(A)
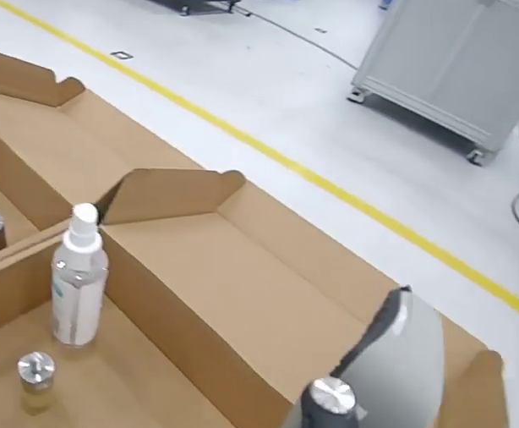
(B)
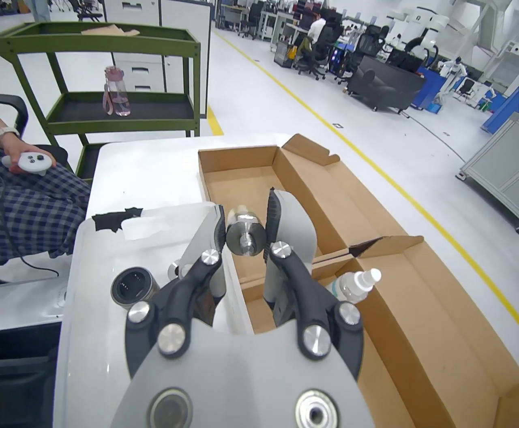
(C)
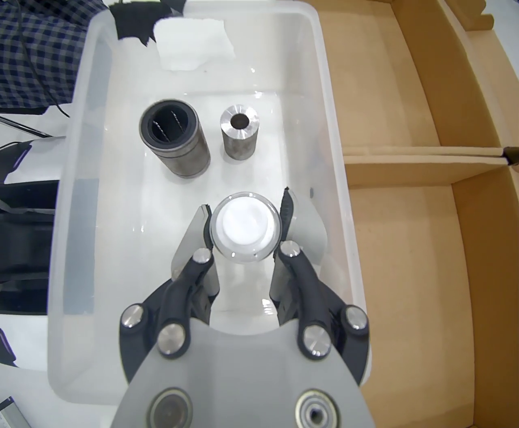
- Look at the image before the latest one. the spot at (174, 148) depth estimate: 0.55 metres
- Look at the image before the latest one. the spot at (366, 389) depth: 0.26 metres
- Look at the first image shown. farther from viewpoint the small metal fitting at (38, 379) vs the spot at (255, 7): the spot at (255, 7)
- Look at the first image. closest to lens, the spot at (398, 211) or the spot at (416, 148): the spot at (398, 211)
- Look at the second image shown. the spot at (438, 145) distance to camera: 2.87 metres
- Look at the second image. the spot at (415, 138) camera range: 2.81 metres
